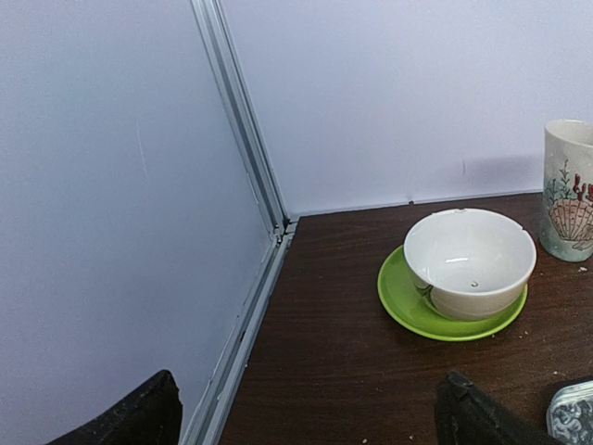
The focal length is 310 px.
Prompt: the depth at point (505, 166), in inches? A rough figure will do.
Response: approximately 16in

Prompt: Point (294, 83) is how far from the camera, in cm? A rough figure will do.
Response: approximately 41cm

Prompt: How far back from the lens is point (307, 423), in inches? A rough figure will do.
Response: approximately 8in

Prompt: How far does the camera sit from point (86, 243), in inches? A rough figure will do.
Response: approximately 8in

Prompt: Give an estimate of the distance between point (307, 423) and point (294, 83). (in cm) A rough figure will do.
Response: approximately 41cm

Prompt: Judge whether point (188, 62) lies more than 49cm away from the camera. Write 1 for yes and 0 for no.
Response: 0

